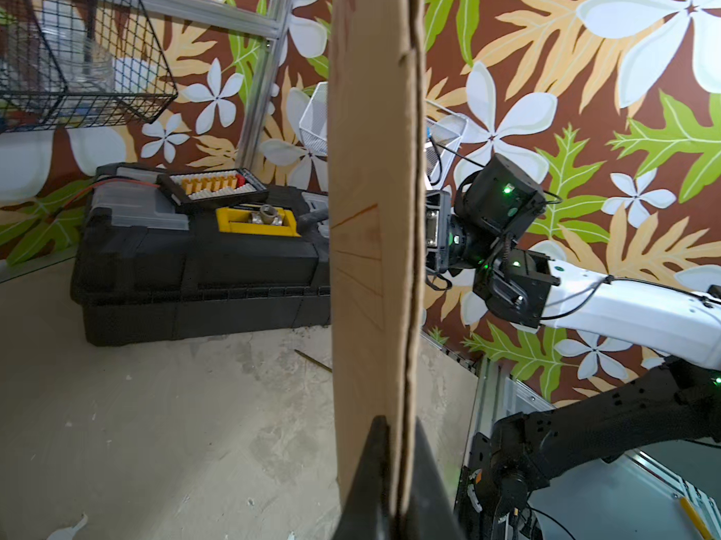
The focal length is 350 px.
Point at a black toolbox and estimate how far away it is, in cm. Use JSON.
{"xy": [159, 282], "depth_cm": 44.9}
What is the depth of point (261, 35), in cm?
69.6
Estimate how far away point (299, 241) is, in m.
0.551
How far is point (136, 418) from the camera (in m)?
0.434
